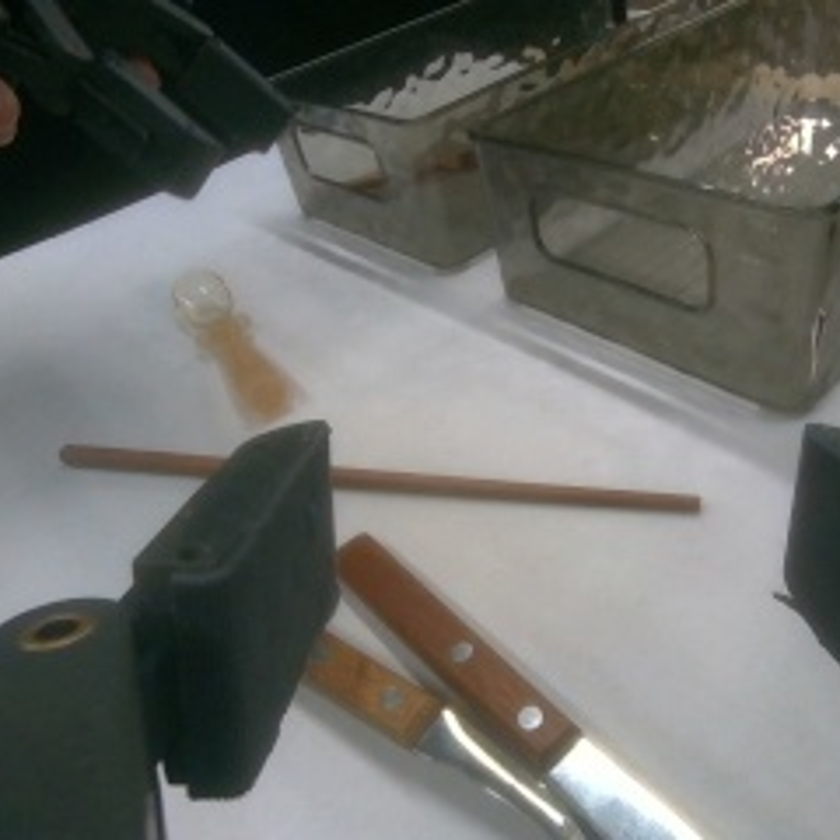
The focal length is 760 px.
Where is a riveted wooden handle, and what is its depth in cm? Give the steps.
Pixel: (533, 726)
Opposite edges: (435, 671), (474, 630)
Size in pixels = sqrt((474 - 435)^2 + (671 - 630)^2) = 57 px
Real size: about 1.4 cm
Depth = focal length * real size / size in pixels = 760 * 1.4 / 57 = 18.7 cm
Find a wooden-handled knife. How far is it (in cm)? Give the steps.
Pixel: (610, 799)
Opposite edges: (487, 727), (527, 682)
Size in pixels = sqrt((527 - 487)^2 + (727 - 682)^2) = 60 px
Real size: about 1.4 cm
Depth = focal length * real size / size in pixels = 760 * 1.4 / 60 = 17.7 cm
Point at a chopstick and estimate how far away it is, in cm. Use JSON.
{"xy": [152, 463], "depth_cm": 29.7}
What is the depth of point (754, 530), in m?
0.226
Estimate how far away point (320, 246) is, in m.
0.423
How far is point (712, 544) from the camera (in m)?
0.225
